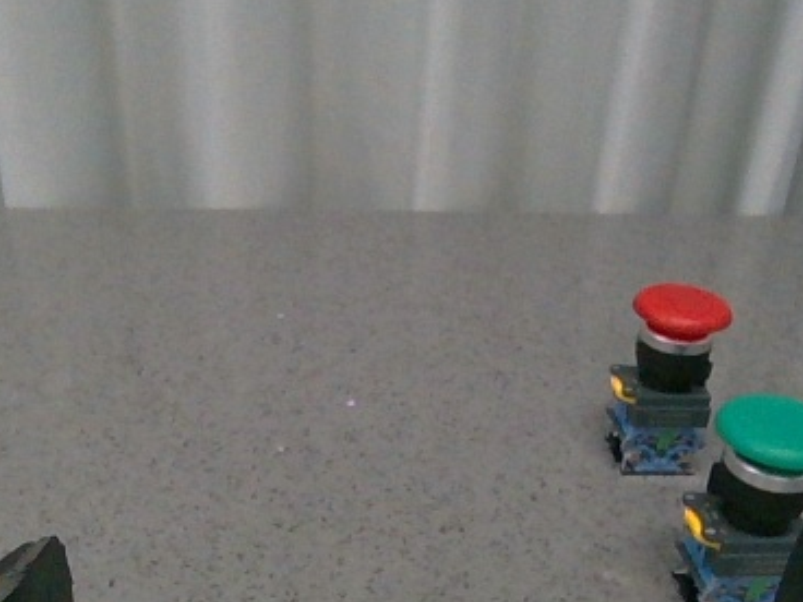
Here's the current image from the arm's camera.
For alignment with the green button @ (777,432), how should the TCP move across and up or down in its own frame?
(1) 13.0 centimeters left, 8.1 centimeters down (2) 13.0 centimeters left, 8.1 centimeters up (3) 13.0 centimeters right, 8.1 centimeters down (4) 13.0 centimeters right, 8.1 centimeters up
(3)
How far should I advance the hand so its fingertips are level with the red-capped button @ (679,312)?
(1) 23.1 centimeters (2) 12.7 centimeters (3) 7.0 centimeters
(1)
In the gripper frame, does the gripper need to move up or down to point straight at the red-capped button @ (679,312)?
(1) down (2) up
(1)
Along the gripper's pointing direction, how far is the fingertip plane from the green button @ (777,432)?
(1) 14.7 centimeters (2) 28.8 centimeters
(1)
